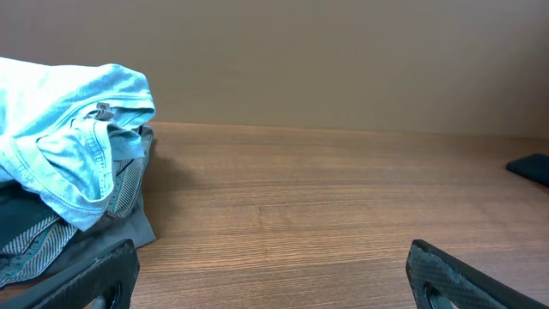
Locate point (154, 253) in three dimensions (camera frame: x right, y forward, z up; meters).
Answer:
(-0.129, 0.297, -0.105)

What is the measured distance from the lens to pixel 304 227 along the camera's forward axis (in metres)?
0.362

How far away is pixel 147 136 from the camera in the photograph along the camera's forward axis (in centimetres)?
41.8

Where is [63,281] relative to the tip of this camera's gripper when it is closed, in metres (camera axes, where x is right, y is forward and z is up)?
(-0.049, -0.031, 0.004)

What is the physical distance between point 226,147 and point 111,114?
257 millimetres

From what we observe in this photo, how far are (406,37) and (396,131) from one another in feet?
0.747

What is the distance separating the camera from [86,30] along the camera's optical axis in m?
0.469

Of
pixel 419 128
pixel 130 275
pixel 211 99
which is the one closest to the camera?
pixel 130 275

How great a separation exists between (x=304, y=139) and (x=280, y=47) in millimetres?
190

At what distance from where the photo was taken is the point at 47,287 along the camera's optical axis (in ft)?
0.204

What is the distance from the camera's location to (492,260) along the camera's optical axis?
35.3 cm

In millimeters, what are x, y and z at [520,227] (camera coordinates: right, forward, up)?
(377, 423, -111)

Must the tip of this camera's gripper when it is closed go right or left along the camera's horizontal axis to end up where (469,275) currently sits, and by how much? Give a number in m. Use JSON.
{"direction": "right", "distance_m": 0.049}

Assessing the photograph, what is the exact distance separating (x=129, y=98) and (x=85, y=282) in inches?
11.75

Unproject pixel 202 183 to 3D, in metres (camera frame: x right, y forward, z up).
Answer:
(-0.108, 0.415, -0.042)

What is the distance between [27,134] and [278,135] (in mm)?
411

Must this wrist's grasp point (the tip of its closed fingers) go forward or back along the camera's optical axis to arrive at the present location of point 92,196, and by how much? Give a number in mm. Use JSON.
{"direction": "forward", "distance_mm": 144}

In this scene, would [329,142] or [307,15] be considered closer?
[307,15]

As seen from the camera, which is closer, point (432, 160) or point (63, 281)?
point (63, 281)

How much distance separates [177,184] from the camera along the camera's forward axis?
0.407 meters

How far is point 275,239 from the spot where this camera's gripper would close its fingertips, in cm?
25.1

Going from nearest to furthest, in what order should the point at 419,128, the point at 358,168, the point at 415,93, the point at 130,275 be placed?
the point at 130,275, the point at 358,168, the point at 415,93, the point at 419,128

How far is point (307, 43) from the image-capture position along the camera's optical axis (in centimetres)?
55.2

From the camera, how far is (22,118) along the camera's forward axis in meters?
0.278

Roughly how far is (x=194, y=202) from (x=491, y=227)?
438 millimetres

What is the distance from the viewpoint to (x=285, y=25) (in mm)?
525

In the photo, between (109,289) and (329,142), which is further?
(329,142)
